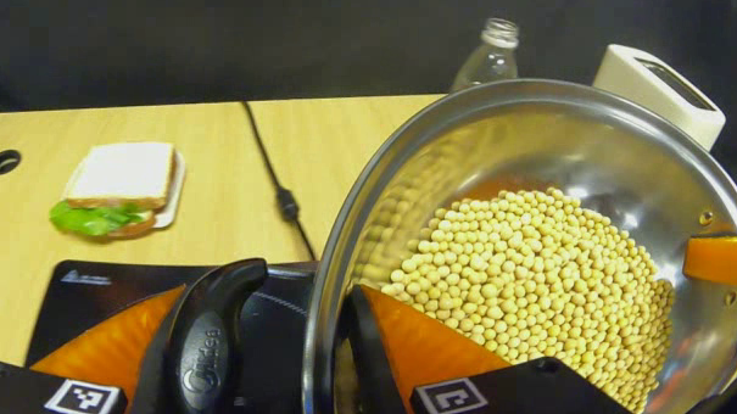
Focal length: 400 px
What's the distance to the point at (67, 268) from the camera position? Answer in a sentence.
The point at (67, 268) appears at a camera distance of 0.255 metres.
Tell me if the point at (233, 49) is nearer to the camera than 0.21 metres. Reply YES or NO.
NO
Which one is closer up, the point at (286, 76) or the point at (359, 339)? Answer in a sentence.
Of the point at (286, 76) and the point at (359, 339), the lower depth value goes to the point at (359, 339).
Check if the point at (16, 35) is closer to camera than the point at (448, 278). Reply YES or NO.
NO
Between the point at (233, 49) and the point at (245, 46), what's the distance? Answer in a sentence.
The point at (233, 49) and the point at (245, 46) sit about 0.019 metres from each other.
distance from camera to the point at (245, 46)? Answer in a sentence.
The camera's distance to the point at (245, 46) comes out to 0.490 metres.
